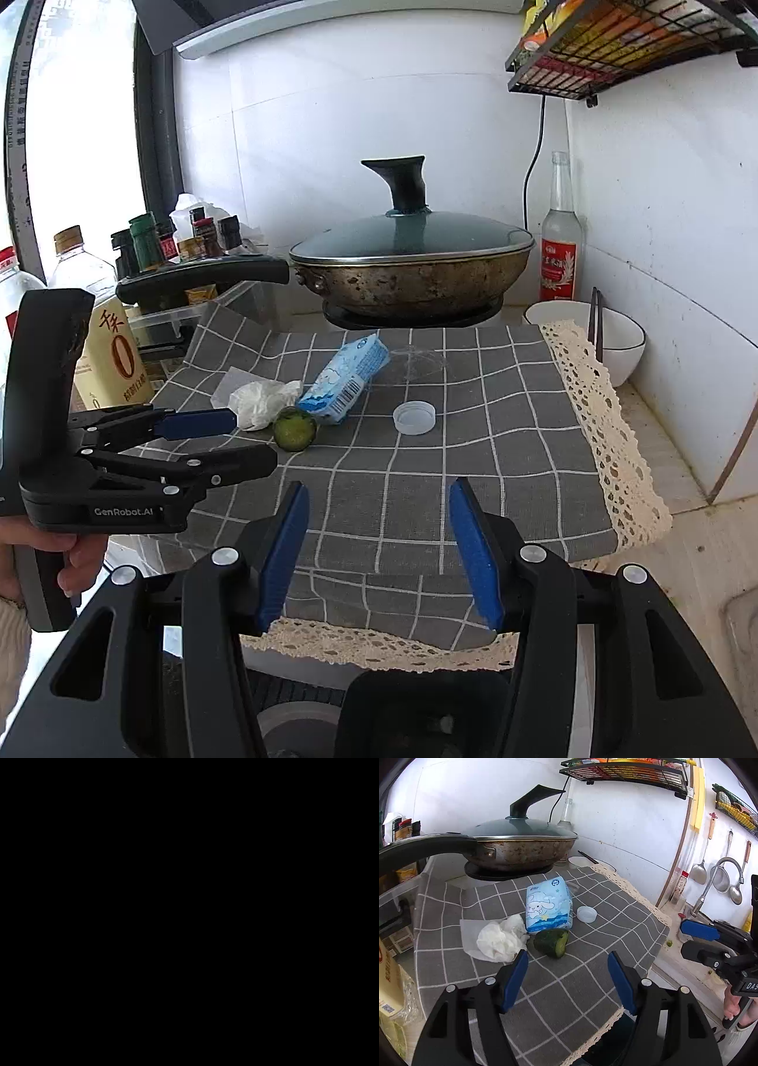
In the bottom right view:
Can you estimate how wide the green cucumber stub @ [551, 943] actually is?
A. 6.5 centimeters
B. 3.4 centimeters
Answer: B
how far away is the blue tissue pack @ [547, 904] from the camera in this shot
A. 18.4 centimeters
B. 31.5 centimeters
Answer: A
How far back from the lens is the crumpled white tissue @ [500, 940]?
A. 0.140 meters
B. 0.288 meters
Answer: A
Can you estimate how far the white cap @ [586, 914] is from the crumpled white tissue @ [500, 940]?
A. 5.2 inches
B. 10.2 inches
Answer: A
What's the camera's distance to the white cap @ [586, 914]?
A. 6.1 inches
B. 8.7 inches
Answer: B
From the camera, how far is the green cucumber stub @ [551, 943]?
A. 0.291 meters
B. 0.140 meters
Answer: B
